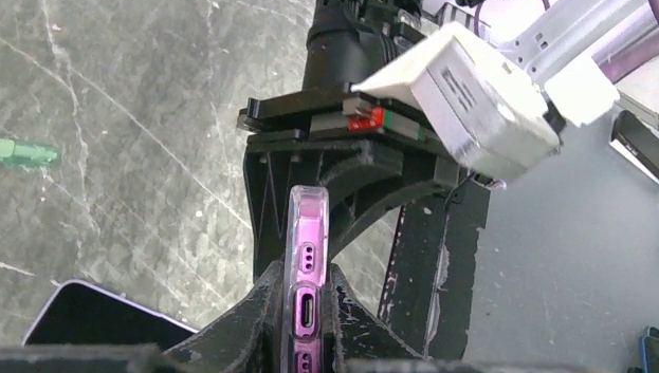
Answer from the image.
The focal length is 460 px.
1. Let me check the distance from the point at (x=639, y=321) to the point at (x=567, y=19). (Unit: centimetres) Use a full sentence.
Going straight from the point at (x=639, y=321) to the point at (x=567, y=19) covers 47.9 cm.
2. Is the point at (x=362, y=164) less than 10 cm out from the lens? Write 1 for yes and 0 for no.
0
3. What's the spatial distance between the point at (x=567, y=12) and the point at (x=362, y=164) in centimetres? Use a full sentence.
The point at (x=362, y=164) lies at a distance from the point at (x=567, y=12) of about 37.1 cm.
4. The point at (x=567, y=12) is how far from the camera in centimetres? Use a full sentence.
Along the camera's viewing axis, the point at (x=567, y=12) is 44.9 cm out.
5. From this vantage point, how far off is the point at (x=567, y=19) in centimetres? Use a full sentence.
In this image, the depth of the point at (x=567, y=19) is roughly 45.0 cm.
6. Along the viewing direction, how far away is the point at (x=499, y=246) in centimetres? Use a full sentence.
From the lens, the point at (x=499, y=246) is about 61.8 cm away.
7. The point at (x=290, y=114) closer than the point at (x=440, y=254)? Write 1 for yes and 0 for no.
1
